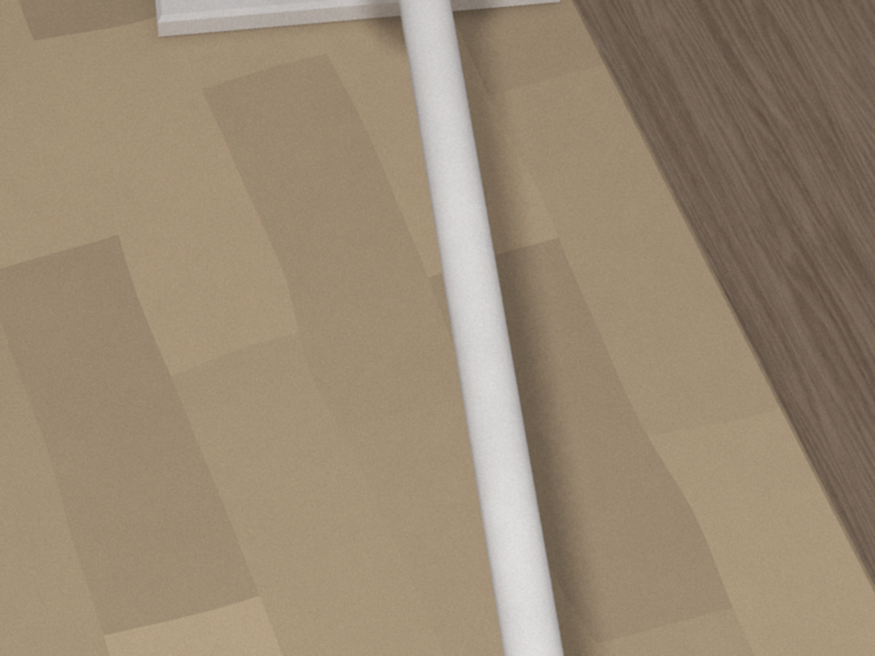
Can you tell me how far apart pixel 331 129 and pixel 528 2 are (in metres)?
0.10

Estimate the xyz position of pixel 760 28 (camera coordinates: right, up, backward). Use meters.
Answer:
(0.208, 0.193, -2.354)

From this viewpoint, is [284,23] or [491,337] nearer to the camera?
[491,337]

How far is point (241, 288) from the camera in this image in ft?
4.48

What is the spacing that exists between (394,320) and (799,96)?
1.00 m

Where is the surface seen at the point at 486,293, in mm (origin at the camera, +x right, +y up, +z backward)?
(14, 10, -1059)

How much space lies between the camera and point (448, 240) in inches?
42.26

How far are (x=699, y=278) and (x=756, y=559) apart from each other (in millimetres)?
129

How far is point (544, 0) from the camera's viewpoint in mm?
1453

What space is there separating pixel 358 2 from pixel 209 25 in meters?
0.06

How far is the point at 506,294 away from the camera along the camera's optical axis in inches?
53.68

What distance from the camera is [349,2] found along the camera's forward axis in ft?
4.73

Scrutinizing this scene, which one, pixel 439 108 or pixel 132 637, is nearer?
pixel 439 108

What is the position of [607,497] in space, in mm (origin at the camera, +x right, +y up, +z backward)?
(61, -61, -1305)

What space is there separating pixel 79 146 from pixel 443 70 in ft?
1.07

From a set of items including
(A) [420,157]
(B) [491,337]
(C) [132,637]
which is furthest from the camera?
(A) [420,157]

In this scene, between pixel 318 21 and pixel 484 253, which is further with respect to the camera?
pixel 318 21

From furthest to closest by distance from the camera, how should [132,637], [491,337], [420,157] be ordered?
[420,157] → [132,637] → [491,337]

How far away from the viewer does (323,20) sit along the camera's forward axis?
144.6 cm

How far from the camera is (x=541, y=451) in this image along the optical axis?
51.88 inches

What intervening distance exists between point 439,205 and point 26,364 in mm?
304

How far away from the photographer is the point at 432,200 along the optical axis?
1.09 metres

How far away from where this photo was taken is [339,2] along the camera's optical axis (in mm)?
1441
